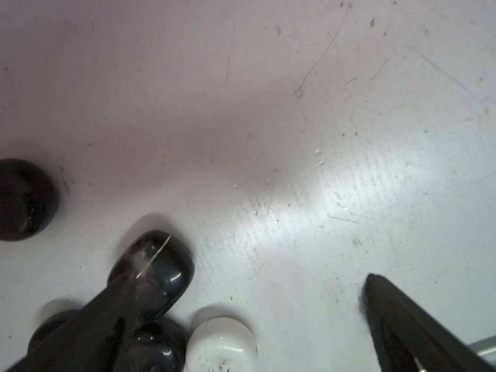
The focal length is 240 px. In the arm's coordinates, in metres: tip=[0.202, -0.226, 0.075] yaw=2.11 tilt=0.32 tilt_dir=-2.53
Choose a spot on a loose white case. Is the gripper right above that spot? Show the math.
Loose white case: pixel (220, 344)
Going straight down, the gripper lands at: (251, 218)
Offset right in the image ≈ -0.020 m
Offset up in the image ≈ -0.073 m
Image right, in the arm's axes = (cos(yaw), sin(yaw)) = (cos(2.11), sin(2.11)) = (-0.513, 0.858)
Image up, in the arm's axes = (-sin(yaw), cos(yaw)) = (-0.858, -0.513)
Move = offset right × image right + offset up × image up = -0.020 × (-0.513, 0.858) + (-0.073) × (-0.858, -0.513) = (0.073, 0.020) m
Target = tip + move = (0.202, -0.226) + (0.073, 0.020) = (0.275, -0.206) m
Distance to move = √(0.073² + 0.020²) = 0.076 m
Lined up (within 0.02 m)? 0.076 ≥ 0.02, so no
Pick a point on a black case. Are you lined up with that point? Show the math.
Black case: pixel (161, 269)
Going straight down, the gripper lands at: (251, 218)
Offset right in the image ≈ -0.055 m
Offset up in the image ≈ -0.023 m
Image right, in the arm's axes = (cos(yaw), sin(yaw)) = (cos(2.11), sin(2.11)) = (-0.513, 0.858)
Image up, in the arm's axes = (-sin(yaw), cos(yaw)) = (-0.858, -0.513)
Move = offset right × image right + offset up × image up = -0.055 × (-0.513, 0.858) + (-0.023) × (-0.858, -0.513) = (0.048, -0.035) m
Target = tip + move = (0.202, -0.226) + (0.048, -0.035) = (0.250, -0.261) m
Distance to move = √(0.048² + (-0.035)²) = 0.059 m
Lined up (within 0.02 m)? 0.059 ≥ 0.02, so no
